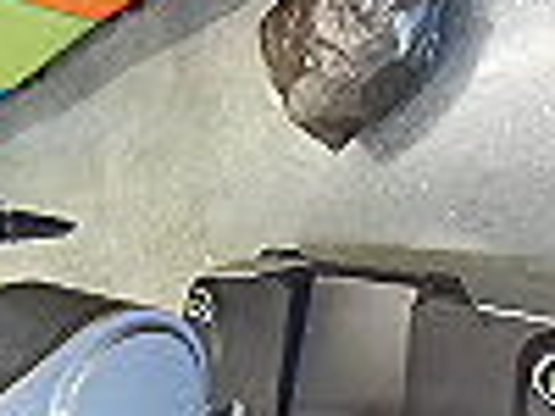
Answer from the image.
Which one is more distant from the lens: the spot at pixel [269, 363] or the spot at pixel [230, 141]?
Answer: The spot at pixel [230, 141] is the farther one.
What's the distance from my viewpoint to the spot at pixel [457, 235]?
Answer: 32.0 inches from the camera.
How far is the spot at pixel [457, 235] away from the spot at pixel [513, 341]?
Answer: Close to 13.2 inches.
distance from camera to the spot at pixel [8, 219]?
Answer: It's 26.5 inches away.
The spot at pixel [230, 141] to the spot at pixel [8, 219], how far?
Answer: Around 23.4 inches, point to point.
